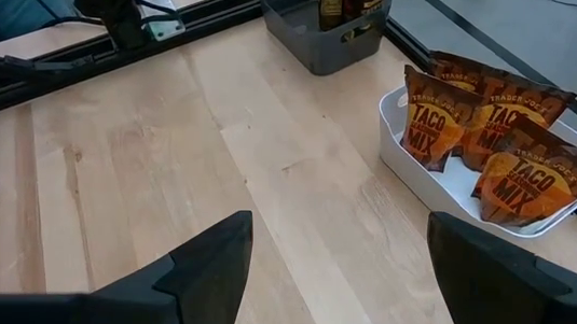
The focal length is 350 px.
Operator: the spot at pixel <207, 207> vs the spot at pixel <176, 263>, which is further away
Use a full sentence.
Robot: Of the two, the spot at pixel <207, 207> and the spot at pixel <176, 263>, the farther is the spot at pixel <207, 207>.
Operator: Of the spot at pixel <255, 303> and the spot at pixel <153, 71>, which is a longer way from the camera? Use a full sentence.
Robot: Comparing how far the spot at pixel <255, 303> and the spot at pixel <153, 71> are from the camera, the farther is the spot at pixel <153, 71>.
Operator: please estimate depth for the spot at pixel <36, 158>
Give it in cm. Use a full sentence.
Robot: The distance between the lens and the spot at pixel <36, 158> is 48.3 cm.
Operator: What's the range from the camera to the spot at pixel <177, 114> in cm? Use a full sentence.
Robot: The range from the camera to the spot at pixel <177, 114> is 50.1 cm.
Operator: How far away does the spot at pixel <70, 96> sit from the point where this was shot in cm? Use a full sentence.
Robot: The spot at pixel <70, 96> appears at a camera distance of 54.9 cm.
